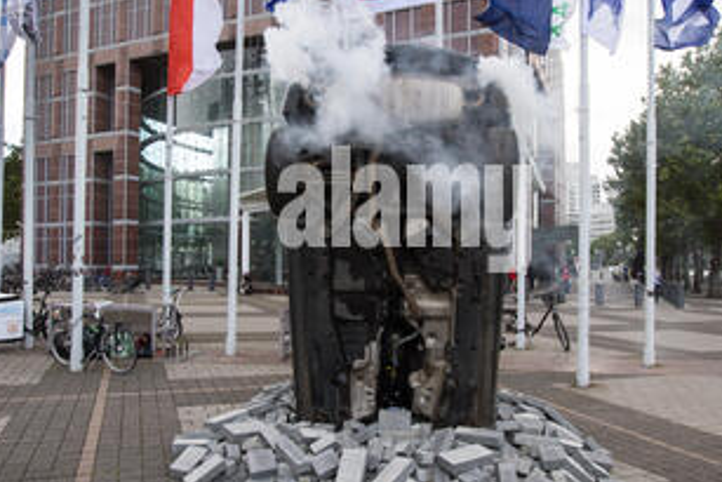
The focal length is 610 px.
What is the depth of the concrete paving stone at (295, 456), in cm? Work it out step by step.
Opposite edges: (276, 438), (310, 472)
True size ≈ 38.1 cm
Apparent size = √((310 - 276)² + (472 - 438)²) = 48 px
Depth = focal length · true size / apparent size = 610 · 38.1 / 48 = 484.2 cm
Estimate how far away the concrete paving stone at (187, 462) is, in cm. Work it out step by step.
Opposite edges: (174, 474), (206, 446)
True size ≈ 34.9 cm
Apparent size = √((206 - 174)² + (474 - 446)²) = 43 px
Depth = focal length · true size / apparent size = 610 · 34.9 / 43 = 495.1 cm
